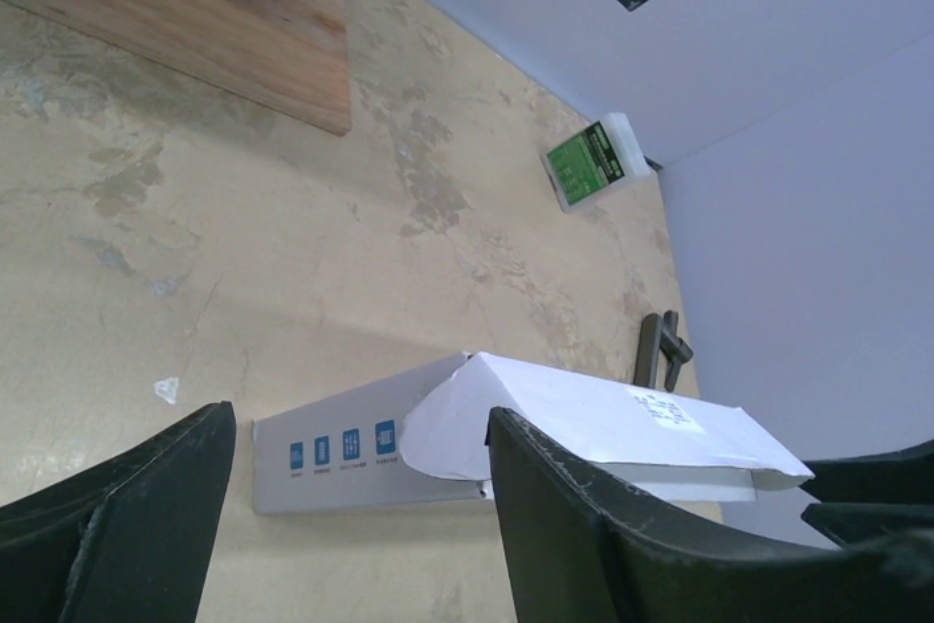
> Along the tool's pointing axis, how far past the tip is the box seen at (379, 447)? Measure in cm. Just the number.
6.2
